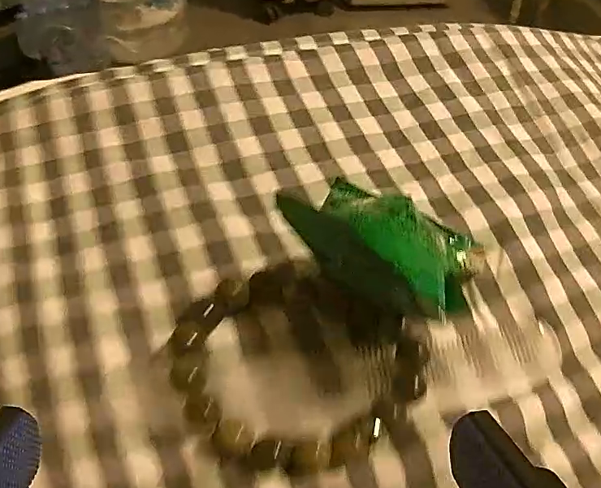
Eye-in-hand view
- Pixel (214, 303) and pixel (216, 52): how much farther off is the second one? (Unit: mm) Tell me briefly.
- Something like 70 mm.
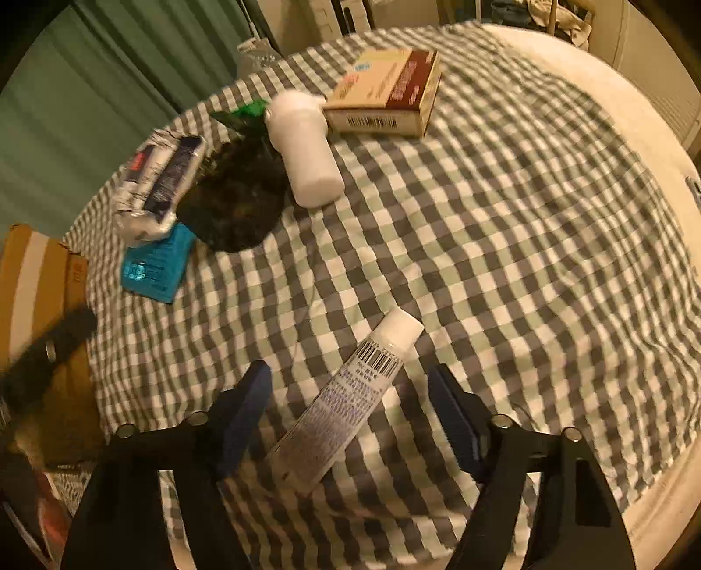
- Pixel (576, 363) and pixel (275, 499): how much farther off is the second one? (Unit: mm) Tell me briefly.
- Something like 24 mm.
